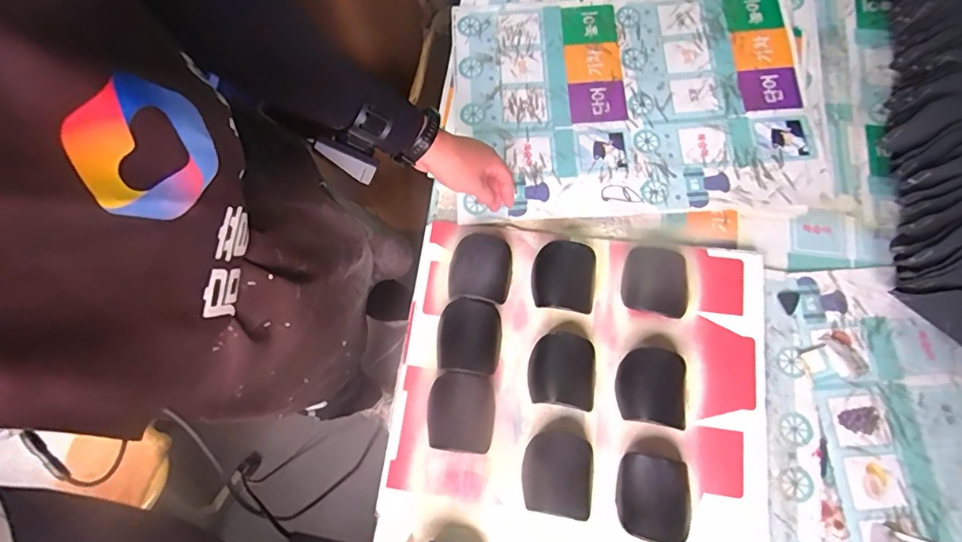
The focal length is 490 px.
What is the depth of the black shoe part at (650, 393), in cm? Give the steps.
Opposite edges: (650, 346), (650, 422)
Physical size ~ 9.4 cm
Size in the image = 422 - 346 = 76 px
Depth = focal length * physical size / size in the image = 490 * 9.4 / 76 = 60.6 cm
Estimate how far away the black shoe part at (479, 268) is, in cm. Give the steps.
Opposite edges: (480, 232), (480, 299)
Physical size ~ 9.1 cm
Size in the image = 299 - 232 = 67 px
Depth = focal length * physical size / size in the image = 490 * 9.1 / 67 = 66.6 cm
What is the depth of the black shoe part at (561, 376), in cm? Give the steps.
Opposite edges: (562, 331), (562, 405)
Physical size ~ 9.3 cm
Size in the image = 405 - 331 = 74 px
Depth = focal length * physical size / size in the image = 490 * 9.3 / 74 = 61.6 cm
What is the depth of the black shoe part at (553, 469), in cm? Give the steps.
Opposite edges: (557, 429), (557, 515)
Physical size ~ 10.4 cm
Size in the image = 515 - 429 = 86 px
Depth = focal length * physical size / size in the image = 490 * 10.4 / 86 = 59.3 cm
